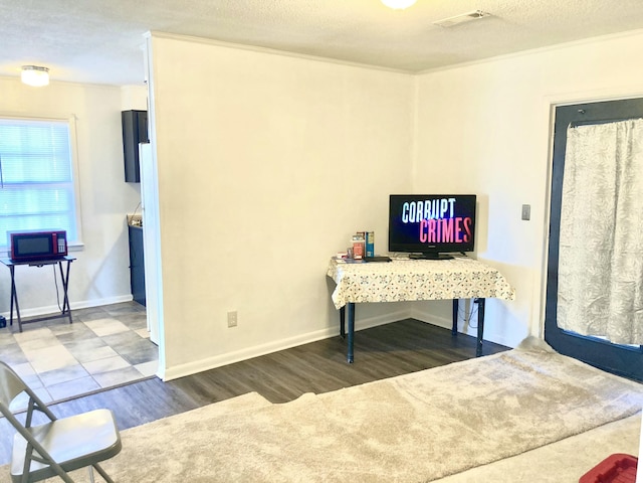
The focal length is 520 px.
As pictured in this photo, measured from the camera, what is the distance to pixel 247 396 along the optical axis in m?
3.29

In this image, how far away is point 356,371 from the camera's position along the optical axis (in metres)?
3.73

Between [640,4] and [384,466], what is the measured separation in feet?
9.15

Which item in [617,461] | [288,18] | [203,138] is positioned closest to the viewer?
[617,461]

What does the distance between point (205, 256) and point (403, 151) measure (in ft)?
7.05

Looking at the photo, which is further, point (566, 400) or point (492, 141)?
point (492, 141)

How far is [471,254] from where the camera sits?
14.8 feet

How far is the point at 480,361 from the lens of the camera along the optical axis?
385cm

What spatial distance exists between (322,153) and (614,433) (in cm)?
277

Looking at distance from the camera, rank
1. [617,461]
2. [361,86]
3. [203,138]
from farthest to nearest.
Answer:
1. [361,86]
2. [203,138]
3. [617,461]

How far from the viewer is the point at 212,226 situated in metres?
3.72

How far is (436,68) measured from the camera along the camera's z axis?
4574 mm

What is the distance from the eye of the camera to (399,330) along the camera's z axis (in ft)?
15.5

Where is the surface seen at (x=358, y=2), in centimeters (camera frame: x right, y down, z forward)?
(19, -127, 274)

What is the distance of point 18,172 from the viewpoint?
200 inches

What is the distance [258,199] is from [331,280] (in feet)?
3.24

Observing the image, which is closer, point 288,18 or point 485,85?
point 288,18

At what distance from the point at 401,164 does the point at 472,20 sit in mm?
1823

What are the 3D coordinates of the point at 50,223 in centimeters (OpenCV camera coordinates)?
(-280, -18, 533)

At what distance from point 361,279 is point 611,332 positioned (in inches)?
69.3

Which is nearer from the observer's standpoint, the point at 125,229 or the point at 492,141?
the point at 492,141

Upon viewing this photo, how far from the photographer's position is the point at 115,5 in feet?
9.09

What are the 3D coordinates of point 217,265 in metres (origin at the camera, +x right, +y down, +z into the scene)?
(-0.76, 0.17, 3.78)
